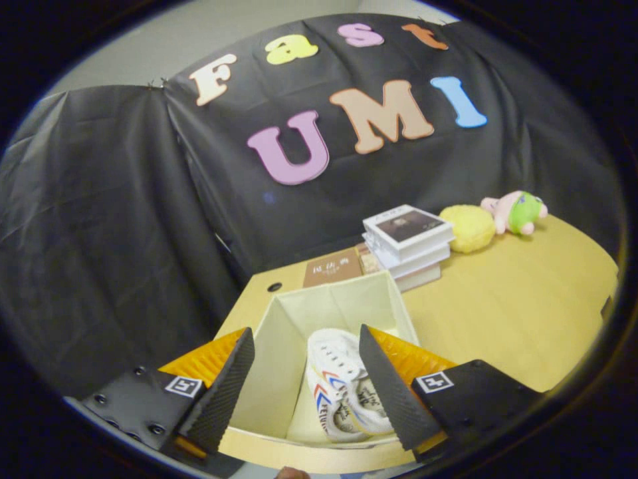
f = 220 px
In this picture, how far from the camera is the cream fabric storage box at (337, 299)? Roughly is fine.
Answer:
The cream fabric storage box at (337, 299) sits about 32 centimeters away.
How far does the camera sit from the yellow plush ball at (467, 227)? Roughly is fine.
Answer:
Maybe 46 centimeters.
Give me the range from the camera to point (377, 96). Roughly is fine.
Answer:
Roughly 67 centimeters.
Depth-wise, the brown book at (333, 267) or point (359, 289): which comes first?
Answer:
Point (359, 289) is the nearer one.
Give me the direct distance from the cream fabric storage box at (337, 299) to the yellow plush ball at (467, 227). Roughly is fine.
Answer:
~40 centimeters
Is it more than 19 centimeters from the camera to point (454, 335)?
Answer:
yep
